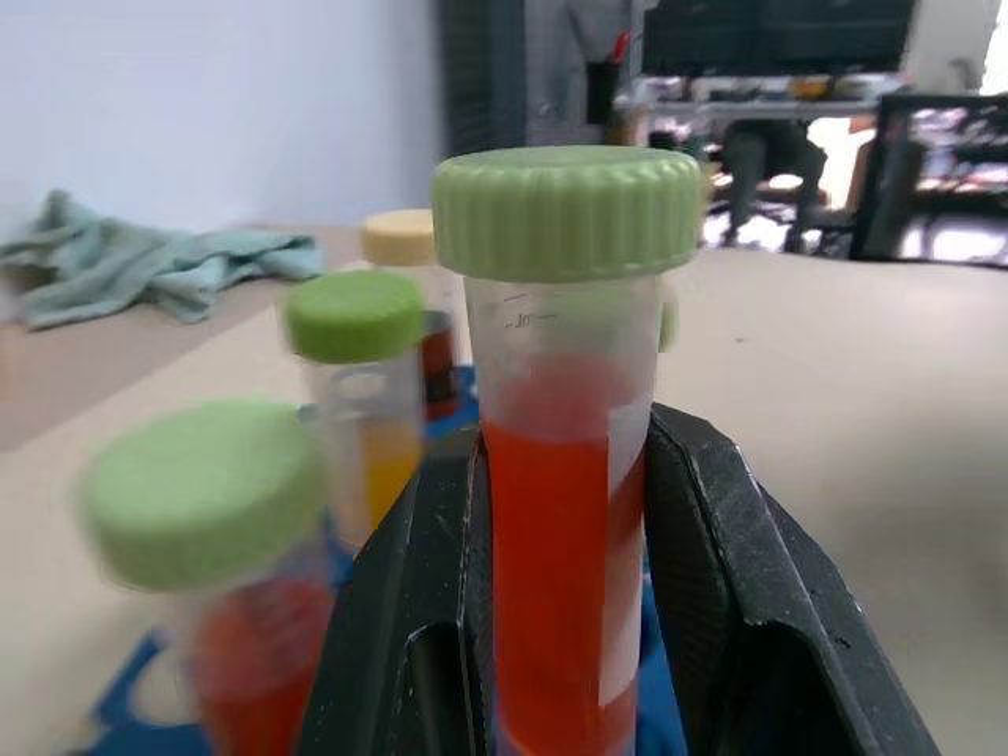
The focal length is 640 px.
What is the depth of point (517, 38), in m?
0.98
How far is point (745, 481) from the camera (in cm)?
7.3
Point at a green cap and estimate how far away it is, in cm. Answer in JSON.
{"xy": [529, 213], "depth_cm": 6.7}
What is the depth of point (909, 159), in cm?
113.3
